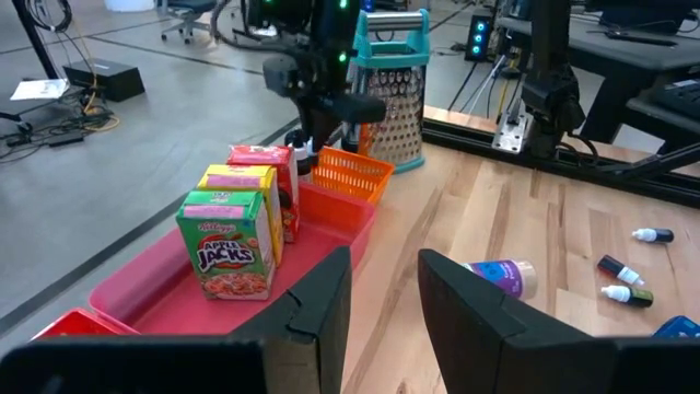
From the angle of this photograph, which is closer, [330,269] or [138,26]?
[330,269]

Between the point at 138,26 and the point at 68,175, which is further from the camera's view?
the point at 138,26

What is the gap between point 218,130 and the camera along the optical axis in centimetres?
250.6

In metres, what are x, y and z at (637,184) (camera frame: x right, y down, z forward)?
(0.473, -0.027, 0.583)

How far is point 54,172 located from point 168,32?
3122 millimetres

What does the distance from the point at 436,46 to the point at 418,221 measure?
4.20 meters

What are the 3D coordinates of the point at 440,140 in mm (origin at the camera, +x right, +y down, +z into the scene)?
(170, -117, 690)

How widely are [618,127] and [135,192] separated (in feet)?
6.99

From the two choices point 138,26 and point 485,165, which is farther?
point 138,26

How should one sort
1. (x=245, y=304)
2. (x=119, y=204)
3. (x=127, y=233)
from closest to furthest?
(x=245, y=304), (x=127, y=233), (x=119, y=204)

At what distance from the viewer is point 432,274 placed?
9.0 cm

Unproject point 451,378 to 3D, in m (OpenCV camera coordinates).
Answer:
(0.023, 0.041, 0.081)

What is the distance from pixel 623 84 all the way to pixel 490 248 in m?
0.61

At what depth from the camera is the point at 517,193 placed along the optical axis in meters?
0.58

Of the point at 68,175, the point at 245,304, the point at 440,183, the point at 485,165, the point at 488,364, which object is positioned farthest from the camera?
the point at 68,175

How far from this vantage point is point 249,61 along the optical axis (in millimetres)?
3688

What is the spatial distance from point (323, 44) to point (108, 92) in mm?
3091

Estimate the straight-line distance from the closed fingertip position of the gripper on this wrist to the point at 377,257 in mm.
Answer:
353

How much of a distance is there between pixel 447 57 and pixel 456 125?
12.107 feet

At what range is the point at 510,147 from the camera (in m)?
0.65

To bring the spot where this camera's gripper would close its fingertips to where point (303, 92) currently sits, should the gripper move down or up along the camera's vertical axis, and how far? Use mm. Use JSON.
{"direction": "up", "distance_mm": 147}

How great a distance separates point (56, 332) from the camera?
0.30m

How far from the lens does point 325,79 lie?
0.43 meters

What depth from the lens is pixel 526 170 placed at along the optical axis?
0.64m

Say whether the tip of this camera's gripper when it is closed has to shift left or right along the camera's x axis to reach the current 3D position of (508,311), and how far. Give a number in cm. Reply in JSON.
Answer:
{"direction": "right", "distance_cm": 1.9}

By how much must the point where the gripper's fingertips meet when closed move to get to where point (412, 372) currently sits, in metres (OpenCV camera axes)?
(0.047, 0.146, 0.229)

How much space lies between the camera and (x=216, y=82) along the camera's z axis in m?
3.22
